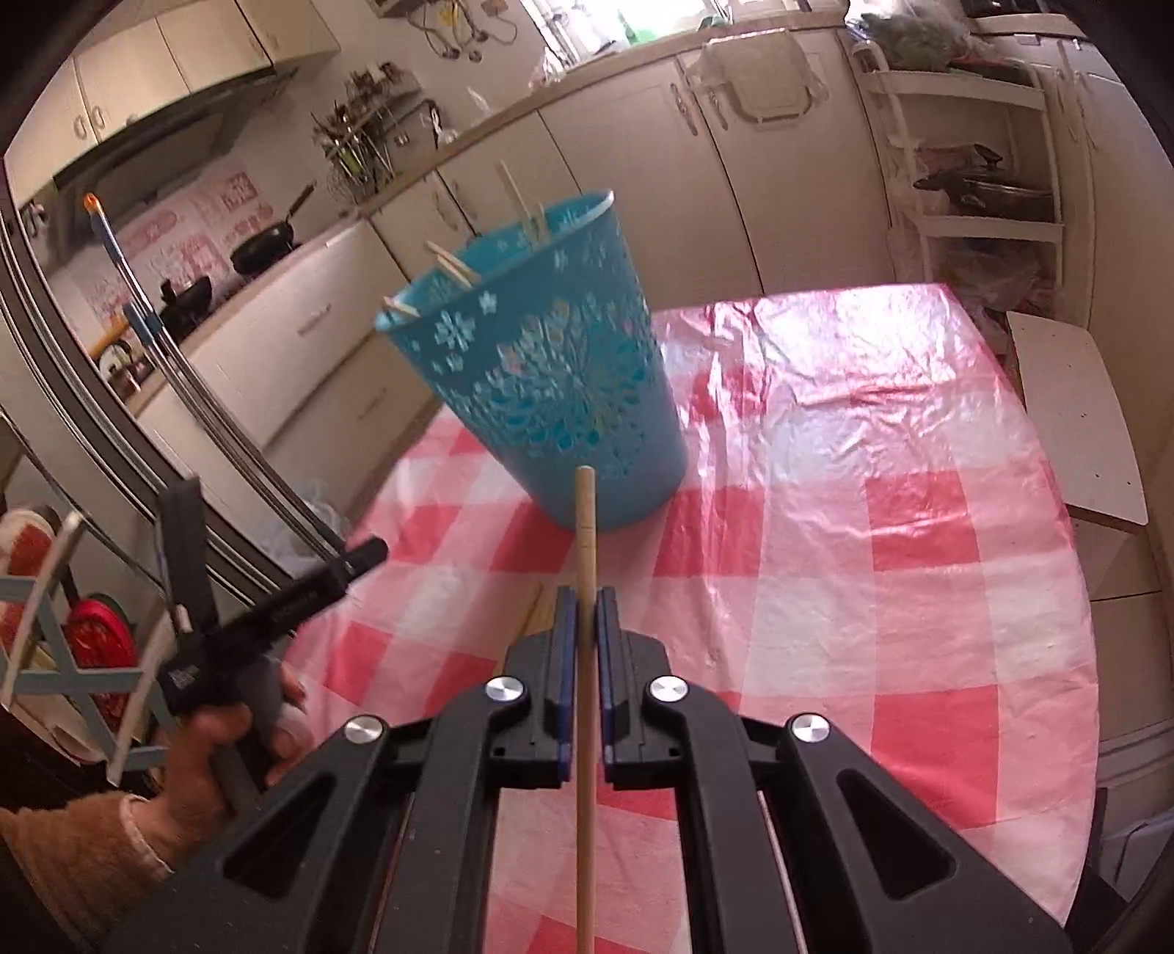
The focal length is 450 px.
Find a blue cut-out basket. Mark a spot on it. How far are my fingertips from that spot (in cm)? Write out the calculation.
Where the fingertips would meet: pixel (590, 615), depth ≈ 12.9 cm
Blue cut-out basket: pixel (548, 362), depth ≈ 17.5 cm
Ahead = object depth − fingertip depth = 17.5 − 12.9 = 4.6 cm
Right of the fingertips ≈ -1.7 cm
Down from the fingertips ≈ -8.8 cm
Straight-line distance = √(ahead² + right² + down²) = √(4.6² + (-1.7)² + (-8.8)²) = 10.1 cm
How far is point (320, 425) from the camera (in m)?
1.14
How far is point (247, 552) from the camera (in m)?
0.46
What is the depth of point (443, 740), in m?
0.07
